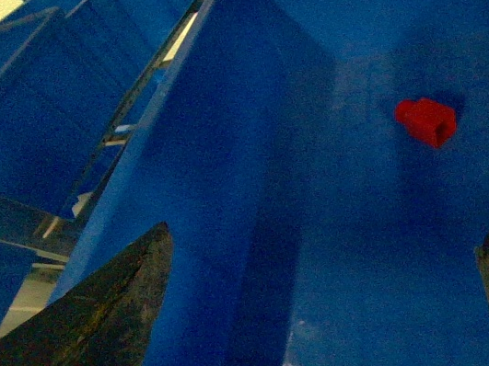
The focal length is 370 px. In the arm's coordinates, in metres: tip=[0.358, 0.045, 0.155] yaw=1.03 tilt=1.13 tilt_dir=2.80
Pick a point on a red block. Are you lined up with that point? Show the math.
Red block: at (426, 122)
Where the gripper would land if lowered vertically: (418, 330)
Gap right in the image ≈ 0.038 m
Gap up in the image ≈ 0.186 m
Image right, in the arm's axes = (cos(yaw), sin(yaw)) = (cos(1.03), sin(1.03)) = (0.515, 0.857)
Image up, in the arm's axes = (-sin(yaw), cos(yaw)) = (-0.857, 0.515)
Move = gap right · image right + gap up · image up = 0.038 · (0.515, 0.857) + 0.186 · (-0.857, 0.515) = (-0.140, 0.128) m
New position = tip + move = (0.358, 0.045) + (-0.140, 0.128) = (0.218, 0.173) m
Distance to move = √((-0.140)² + 0.128²) = 0.190 m
Lined up (within 0.02 m)? 0.190 ≥ 0.02, so no
